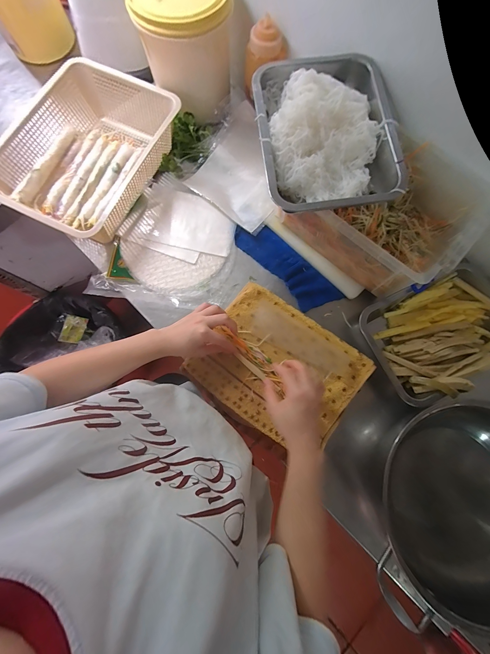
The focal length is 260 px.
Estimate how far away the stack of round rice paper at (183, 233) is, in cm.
53.2
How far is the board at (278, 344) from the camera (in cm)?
48.0
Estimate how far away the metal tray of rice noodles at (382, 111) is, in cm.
38.9
